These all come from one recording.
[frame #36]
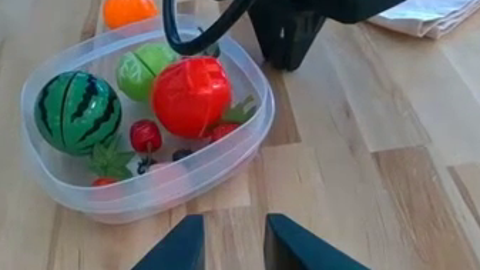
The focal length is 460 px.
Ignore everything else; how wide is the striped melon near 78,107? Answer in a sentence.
Width-wise, the striped melon near 78,107 comes in at 5.7 cm.
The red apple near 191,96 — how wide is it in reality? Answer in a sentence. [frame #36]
The physical width of the red apple near 191,96 comes out to 5.8 cm.
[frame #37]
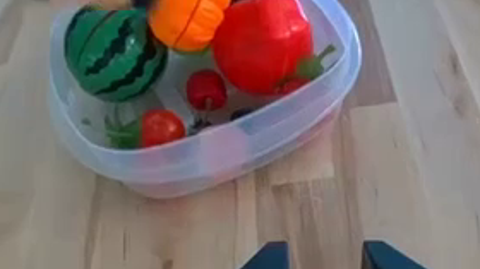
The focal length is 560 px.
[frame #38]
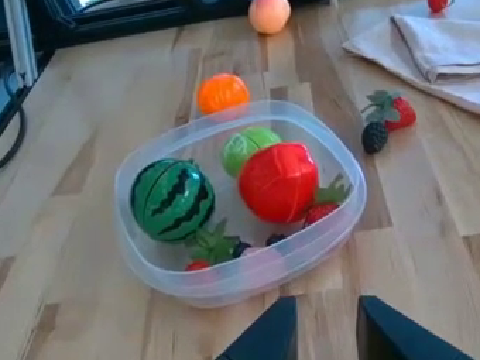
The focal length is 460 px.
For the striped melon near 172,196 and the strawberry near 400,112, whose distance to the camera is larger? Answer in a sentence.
Between the striped melon near 172,196 and the strawberry near 400,112, the object deeper in the scene is the strawberry.
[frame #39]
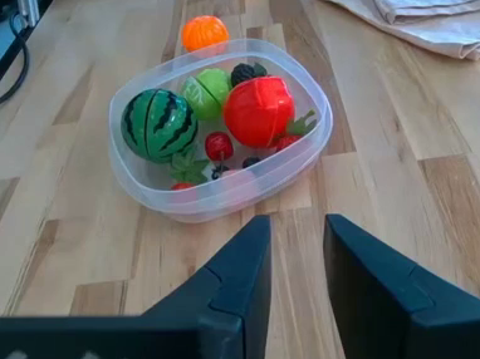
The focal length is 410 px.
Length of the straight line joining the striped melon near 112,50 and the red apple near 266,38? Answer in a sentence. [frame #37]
In the real scene, the striped melon near 112,50 and the red apple near 266,38 are separated by 8.4 cm, point to point.
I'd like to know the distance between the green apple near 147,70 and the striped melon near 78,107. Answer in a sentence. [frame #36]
As the crow flies, the green apple near 147,70 to the striped melon near 78,107 is 6.2 cm.
